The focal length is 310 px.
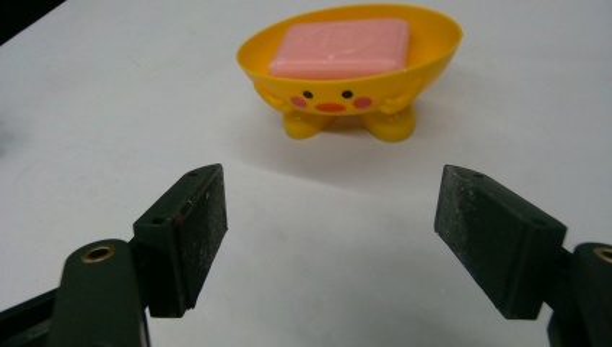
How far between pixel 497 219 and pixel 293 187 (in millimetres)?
129

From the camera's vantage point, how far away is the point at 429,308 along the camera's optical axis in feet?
0.453

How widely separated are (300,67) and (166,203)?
0.119 metres

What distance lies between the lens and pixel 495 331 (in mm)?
128

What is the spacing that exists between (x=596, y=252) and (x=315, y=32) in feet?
0.548

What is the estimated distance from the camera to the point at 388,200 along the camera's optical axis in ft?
0.570

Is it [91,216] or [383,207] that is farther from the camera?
[91,216]

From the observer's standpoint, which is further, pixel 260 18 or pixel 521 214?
pixel 260 18

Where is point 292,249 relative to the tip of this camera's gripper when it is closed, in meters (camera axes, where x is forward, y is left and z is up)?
(0.056, 0.016, -0.034)

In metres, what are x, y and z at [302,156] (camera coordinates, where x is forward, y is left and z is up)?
(0.206, 0.002, 0.011)

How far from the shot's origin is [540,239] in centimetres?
6.7

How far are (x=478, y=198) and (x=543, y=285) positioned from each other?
24mm

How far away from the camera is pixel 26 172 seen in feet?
0.884

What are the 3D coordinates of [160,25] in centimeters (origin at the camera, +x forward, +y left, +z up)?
(39.0, 18.1, 18.5)

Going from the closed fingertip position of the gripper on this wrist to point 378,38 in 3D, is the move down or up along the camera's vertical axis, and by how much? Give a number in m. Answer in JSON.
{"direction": "up", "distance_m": 0.080}

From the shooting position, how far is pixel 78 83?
349mm

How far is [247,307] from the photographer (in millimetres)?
156

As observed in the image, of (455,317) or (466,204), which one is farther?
(455,317)

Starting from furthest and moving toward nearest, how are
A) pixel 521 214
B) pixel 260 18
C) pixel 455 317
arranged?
pixel 260 18
pixel 455 317
pixel 521 214

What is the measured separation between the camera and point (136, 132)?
267 millimetres

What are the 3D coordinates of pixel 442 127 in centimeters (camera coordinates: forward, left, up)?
(19.5, -8.5, 2.8)

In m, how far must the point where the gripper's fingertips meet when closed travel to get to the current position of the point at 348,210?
0.066

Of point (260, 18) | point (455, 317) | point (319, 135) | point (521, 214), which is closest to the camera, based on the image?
point (521, 214)

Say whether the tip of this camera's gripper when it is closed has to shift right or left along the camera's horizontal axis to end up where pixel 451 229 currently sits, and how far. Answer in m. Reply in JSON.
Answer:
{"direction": "right", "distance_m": 0.035}

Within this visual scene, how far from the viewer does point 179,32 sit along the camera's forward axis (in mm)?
364

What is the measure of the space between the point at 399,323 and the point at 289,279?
5.5 cm

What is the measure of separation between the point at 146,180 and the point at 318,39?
0.155 m
